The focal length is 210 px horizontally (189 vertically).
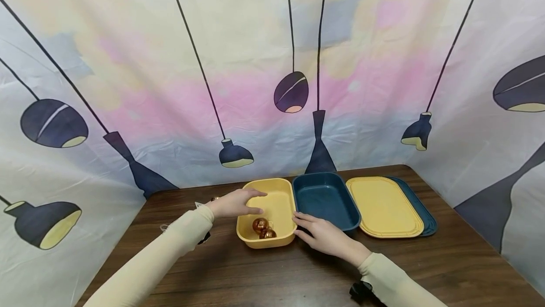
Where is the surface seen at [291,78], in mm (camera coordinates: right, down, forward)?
(49, -216, 532)

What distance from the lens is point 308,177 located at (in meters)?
0.71

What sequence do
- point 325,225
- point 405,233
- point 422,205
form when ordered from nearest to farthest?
point 325,225 → point 405,233 → point 422,205

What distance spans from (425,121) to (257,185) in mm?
566

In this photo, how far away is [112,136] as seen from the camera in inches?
23.25

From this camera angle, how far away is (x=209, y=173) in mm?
757

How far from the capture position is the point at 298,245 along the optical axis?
0.55m

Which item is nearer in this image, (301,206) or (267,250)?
(267,250)

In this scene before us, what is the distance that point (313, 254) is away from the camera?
20.31 inches

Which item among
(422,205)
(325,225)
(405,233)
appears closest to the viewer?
(325,225)

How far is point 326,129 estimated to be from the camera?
0.67 meters

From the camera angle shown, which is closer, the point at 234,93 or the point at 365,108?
the point at 234,93

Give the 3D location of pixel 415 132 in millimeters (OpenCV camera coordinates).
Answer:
(461, -75, 653)

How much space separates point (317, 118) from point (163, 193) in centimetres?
67.1

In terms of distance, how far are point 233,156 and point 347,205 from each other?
1.320ft

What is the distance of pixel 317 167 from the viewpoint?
0.77 meters

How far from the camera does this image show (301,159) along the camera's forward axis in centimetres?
73.3

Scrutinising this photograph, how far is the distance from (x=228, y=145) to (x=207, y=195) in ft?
0.95

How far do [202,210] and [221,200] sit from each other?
1.84 inches

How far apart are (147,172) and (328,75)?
0.68 m

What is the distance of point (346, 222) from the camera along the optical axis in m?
0.58

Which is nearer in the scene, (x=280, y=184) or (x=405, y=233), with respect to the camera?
(x=405, y=233)

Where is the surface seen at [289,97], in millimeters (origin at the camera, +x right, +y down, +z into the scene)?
(47, -174, 576)
